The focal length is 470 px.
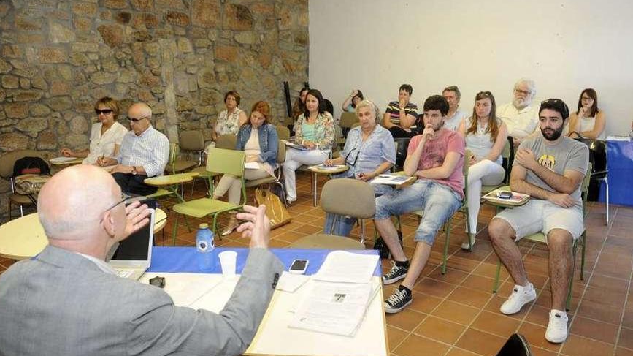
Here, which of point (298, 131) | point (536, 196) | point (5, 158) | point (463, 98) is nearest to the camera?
point (536, 196)

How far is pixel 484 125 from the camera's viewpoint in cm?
433

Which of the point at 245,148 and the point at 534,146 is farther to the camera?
the point at 245,148

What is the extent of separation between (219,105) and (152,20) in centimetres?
146

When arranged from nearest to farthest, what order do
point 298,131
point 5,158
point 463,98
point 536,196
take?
1. point 536,196
2. point 5,158
3. point 298,131
4. point 463,98

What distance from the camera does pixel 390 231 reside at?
3.39 metres

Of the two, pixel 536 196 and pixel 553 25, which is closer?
pixel 536 196

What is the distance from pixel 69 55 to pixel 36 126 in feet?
2.85

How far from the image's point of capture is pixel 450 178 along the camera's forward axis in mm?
3440

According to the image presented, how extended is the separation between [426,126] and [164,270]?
233cm

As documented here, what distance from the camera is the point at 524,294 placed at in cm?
294

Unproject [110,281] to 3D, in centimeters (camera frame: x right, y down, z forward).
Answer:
(-47, 24, 108)

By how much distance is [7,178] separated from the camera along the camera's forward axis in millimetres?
4548

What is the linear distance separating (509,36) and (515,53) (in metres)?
0.23

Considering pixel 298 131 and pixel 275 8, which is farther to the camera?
pixel 275 8

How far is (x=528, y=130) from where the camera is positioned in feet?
17.4

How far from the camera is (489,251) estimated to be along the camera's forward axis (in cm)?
391

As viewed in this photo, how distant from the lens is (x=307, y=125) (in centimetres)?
553

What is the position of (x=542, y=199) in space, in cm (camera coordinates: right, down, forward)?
(146, 14, 304)

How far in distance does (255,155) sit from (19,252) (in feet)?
9.84

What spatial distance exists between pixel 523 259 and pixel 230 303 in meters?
3.15

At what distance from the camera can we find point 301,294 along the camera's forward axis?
1.69m

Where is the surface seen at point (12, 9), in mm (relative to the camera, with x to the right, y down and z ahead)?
(-3039, -1680, 4693)
